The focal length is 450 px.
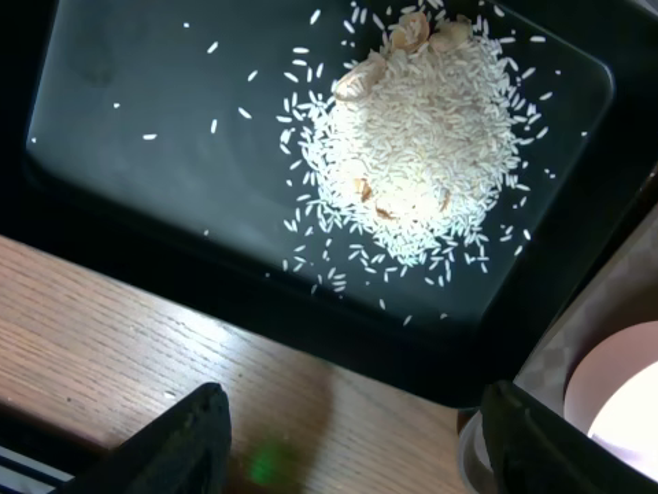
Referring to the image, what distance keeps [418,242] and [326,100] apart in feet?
0.274

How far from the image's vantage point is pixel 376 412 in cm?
26.8

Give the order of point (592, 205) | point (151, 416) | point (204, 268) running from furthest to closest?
point (151, 416) → point (204, 268) → point (592, 205)

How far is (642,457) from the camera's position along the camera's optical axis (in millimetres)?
222

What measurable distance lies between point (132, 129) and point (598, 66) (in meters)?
0.222

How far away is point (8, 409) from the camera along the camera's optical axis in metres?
0.272

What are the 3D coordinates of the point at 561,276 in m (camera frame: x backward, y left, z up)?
(-0.208, -0.112, -0.014)

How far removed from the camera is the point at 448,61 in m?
0.194

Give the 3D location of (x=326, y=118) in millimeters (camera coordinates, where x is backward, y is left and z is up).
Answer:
(-211, 1, 60)

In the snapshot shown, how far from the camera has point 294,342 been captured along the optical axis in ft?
0.678

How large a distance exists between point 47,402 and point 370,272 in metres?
0.207

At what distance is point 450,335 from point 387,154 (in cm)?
10.9

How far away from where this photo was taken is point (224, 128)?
0.214 metres

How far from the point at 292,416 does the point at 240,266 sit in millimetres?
101

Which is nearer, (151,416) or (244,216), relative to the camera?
(244,216)

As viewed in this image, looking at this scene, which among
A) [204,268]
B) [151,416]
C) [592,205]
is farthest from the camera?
[151,416]

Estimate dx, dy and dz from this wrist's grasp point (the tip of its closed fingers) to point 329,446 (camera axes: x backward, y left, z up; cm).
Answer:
(-18.2, 0.4, -9.0)

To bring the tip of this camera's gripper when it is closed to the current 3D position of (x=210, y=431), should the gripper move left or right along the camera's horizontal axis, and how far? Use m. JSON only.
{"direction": "left", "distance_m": 0.026}

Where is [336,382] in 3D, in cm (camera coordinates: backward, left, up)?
(-26.1, -0.5, -7.9)

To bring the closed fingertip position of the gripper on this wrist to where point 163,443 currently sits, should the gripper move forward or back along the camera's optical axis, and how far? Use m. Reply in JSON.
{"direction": "back", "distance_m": 0.028}

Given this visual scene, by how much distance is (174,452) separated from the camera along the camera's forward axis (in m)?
0.070

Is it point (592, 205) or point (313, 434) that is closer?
point (592, 205)

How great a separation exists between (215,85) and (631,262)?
0.232 m

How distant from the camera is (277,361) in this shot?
0.846 feet

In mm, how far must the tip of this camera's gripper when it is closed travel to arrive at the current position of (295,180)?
144

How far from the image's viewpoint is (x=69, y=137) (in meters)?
0.218

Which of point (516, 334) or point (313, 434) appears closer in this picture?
point (516, 334)
